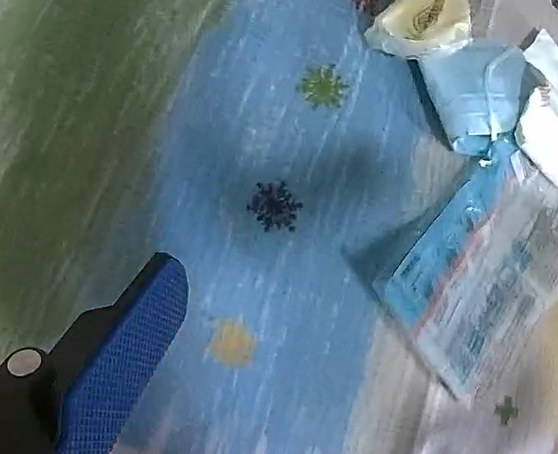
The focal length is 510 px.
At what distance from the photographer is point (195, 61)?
0.662 feet

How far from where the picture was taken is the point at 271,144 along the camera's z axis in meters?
0.211

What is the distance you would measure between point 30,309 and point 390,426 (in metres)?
0.151

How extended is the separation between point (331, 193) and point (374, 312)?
55mm

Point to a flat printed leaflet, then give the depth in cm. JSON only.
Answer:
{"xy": [482, 286], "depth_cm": 23.8}

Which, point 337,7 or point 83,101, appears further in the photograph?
point 337,7

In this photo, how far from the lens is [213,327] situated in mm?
189

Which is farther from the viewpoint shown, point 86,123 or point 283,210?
point 283,210

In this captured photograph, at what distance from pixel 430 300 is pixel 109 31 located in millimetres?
174

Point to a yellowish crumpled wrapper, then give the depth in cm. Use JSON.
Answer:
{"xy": [424, 12], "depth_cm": 21.7}

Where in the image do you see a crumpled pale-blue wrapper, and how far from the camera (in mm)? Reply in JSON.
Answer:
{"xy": [478, 95], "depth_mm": 237}

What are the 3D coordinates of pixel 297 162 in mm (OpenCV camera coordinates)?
(8, -27, 215)

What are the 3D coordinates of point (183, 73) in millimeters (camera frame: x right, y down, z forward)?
(-41, -60, 199)

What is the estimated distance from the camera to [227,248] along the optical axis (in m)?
0.197

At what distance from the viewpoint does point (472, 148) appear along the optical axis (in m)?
0.246

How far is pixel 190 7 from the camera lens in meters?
0.204

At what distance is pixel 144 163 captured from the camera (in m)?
0.188

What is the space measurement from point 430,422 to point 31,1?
0.247 meters

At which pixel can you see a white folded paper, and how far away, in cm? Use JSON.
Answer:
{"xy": [556, 111], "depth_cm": 26.0}

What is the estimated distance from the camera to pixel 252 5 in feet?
0.708

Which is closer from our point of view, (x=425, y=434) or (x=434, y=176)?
(x=425, y=434)
